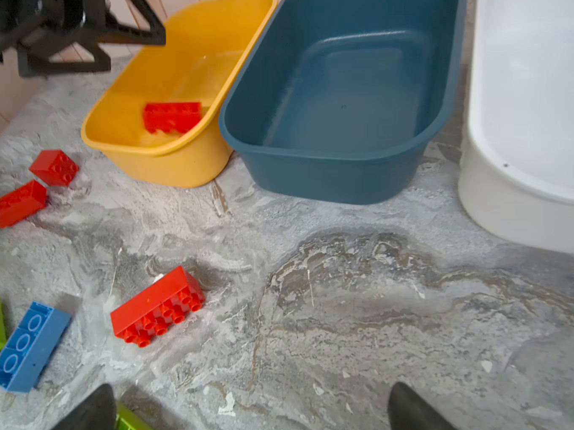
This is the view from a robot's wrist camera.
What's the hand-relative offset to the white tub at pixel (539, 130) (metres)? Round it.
Move the gripper 0.22 m right, 0.06 m up and 0.17 m forward.
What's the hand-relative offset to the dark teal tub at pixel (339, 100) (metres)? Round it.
Move the gripper 0.09 m right, 0.08 m up and 0.27 m forward.
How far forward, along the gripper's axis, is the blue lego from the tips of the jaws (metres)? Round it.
0.11 m or so.
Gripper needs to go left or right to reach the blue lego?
From what I can see, left.
